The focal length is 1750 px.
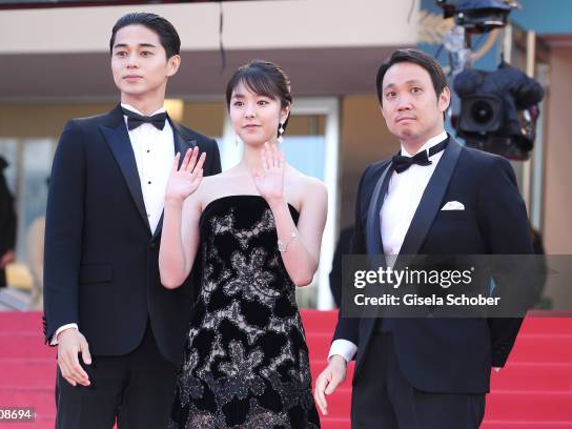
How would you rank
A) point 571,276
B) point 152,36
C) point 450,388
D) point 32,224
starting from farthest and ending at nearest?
point 32,224, point 571,276, point 152,36, point 450,388

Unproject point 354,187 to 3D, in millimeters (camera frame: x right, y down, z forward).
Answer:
(624, -243, 15839)

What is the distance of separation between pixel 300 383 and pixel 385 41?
828 cm

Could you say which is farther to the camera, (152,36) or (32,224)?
(32,224)

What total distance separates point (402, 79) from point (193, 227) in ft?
2.60

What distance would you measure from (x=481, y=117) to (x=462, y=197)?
6433 millimetres

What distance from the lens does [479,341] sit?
451 cm

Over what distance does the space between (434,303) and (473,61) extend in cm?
925

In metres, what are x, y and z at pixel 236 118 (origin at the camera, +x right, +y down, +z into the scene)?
(-0.14, -0.28, 5.06)

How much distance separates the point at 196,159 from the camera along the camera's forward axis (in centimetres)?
495

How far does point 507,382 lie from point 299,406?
3.76 m

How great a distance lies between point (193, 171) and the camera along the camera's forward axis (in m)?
4.90

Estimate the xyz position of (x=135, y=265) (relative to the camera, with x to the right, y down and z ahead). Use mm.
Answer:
(-436, 147, 5050)

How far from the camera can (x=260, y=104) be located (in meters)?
5.06

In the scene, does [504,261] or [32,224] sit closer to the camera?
[504,261]

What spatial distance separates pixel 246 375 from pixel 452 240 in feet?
2.39

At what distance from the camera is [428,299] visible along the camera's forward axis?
4.59 m

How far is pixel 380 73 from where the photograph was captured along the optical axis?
16.0 feet

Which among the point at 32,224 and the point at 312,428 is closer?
the point at 312,428

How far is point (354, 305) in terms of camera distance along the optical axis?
15.6 ft

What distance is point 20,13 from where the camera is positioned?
13.9 m

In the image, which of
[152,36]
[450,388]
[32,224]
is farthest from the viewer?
[32,224]

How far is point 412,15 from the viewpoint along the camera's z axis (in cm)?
1306
